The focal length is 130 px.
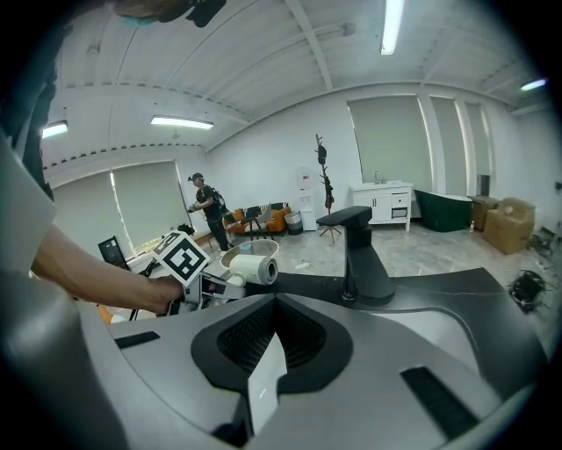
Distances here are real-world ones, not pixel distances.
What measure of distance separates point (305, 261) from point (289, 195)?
162.9 centimetres

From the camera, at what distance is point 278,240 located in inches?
98.20

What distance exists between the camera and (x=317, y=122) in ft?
6.887

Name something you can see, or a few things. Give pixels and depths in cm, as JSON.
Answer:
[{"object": "black faucet", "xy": [360, 250], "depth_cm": 18.7}]

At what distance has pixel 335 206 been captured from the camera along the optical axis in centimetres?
252.4

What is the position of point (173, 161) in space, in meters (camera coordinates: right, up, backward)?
(-2.723, 1.702, -2.657)

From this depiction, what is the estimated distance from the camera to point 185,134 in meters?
2.292

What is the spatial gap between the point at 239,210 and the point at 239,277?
3.167m

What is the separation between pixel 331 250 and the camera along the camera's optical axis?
180.6 centimetres

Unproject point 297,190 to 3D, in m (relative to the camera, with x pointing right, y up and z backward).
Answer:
(0.377, 0.788, -2.734)

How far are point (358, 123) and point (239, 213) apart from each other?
127.44 inches

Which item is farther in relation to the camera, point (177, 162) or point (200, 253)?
point (177, 162)

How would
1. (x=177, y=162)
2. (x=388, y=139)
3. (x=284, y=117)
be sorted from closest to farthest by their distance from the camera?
(x=388, y=139)
(x=284, y=117)
(x=177, y=162)

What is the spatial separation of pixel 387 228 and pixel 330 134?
6.507 ft

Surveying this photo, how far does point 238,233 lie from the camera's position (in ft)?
10.598

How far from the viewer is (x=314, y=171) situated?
2.459m

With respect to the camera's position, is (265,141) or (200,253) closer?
(200,253)

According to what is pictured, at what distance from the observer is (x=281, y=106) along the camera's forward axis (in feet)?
6.786
